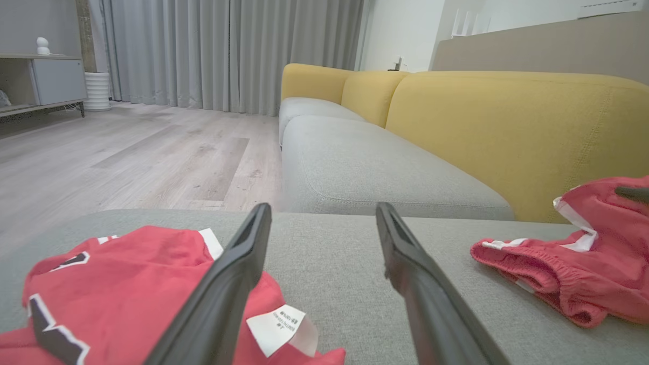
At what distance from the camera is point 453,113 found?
1.012 meters

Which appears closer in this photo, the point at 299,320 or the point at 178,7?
the point at 299,320

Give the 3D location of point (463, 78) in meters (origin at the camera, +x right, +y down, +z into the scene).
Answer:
(0.541, -0.405, 1.026)

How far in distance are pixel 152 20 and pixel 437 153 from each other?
3435mm

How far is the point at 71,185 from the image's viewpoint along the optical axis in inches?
43.49

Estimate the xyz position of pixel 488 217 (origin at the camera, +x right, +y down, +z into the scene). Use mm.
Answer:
(406, 87, 643)

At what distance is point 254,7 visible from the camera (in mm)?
3031

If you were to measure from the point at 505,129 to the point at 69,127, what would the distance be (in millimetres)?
2703

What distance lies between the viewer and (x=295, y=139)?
104.3 cm

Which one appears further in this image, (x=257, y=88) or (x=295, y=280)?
(x=257, y=88)

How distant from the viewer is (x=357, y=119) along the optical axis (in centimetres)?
173.9

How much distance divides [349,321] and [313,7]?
11.985 ft

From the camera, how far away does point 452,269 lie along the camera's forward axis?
292 millimetres

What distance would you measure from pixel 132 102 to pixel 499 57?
3697 millimetres

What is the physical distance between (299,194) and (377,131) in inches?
30.28

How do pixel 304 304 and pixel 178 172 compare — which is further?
pixel 178 172

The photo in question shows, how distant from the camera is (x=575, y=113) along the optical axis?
1.945 ft

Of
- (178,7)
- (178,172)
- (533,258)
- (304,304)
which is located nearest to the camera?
(304,304)

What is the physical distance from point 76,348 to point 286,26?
362.3cm

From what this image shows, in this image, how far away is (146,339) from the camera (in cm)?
11.1

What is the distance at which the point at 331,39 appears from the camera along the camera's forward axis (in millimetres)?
3298

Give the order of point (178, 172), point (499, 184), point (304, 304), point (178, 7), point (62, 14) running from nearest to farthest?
point (304, 304)
point (499, 184)
point (178, 172)
point (62, 14)
point (178, 7)

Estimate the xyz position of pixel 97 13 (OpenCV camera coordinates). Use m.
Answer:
(-2.454, -1.837, 2.754)
